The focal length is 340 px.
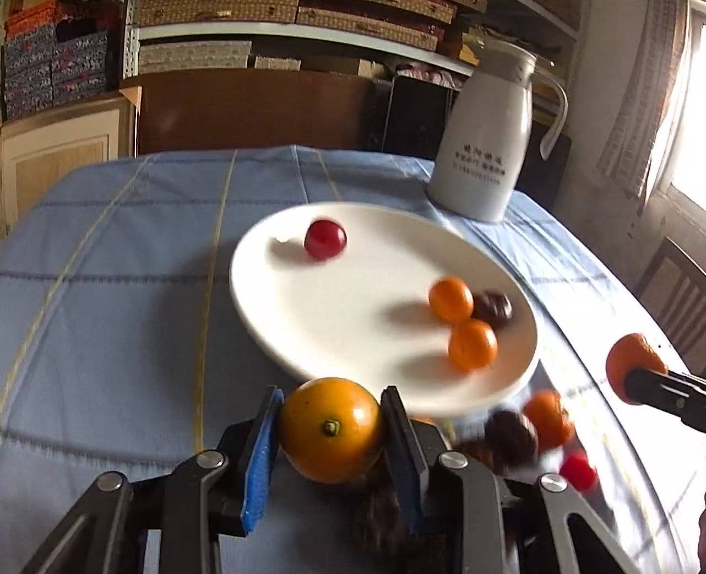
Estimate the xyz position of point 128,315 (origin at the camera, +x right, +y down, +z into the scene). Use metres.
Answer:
(-0.175, 0.020, 0.223)

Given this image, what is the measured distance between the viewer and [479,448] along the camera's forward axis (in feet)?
0.57

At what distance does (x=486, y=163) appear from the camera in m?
0.46

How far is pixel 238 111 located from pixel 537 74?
947mm

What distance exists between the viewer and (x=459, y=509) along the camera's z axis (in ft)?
0.20

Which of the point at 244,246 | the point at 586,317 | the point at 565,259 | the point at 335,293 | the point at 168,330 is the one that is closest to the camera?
the point at 168,330

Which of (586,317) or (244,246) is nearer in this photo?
(244,246)

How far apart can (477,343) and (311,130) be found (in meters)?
1.11

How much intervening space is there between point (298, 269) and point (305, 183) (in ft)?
0.81

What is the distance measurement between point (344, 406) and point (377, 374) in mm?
128

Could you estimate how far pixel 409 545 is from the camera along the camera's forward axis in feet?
0.41

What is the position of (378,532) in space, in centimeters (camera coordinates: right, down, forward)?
(1.4, 11.3, 12.7)

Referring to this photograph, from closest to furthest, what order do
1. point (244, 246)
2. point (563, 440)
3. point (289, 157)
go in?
point (563, 440), point (244, 246), point (289, 157)

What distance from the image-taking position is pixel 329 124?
113.3cm

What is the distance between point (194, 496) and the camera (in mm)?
59

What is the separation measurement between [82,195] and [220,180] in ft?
0.70

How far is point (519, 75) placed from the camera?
39.2 centimetres

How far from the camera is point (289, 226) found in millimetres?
318

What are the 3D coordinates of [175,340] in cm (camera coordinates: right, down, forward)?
(-12.7, 3.7, 21.8)

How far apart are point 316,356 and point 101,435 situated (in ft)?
0.50

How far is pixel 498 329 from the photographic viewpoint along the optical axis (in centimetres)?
27.9

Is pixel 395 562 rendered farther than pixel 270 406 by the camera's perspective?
Yes

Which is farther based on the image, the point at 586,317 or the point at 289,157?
the point at 289,157
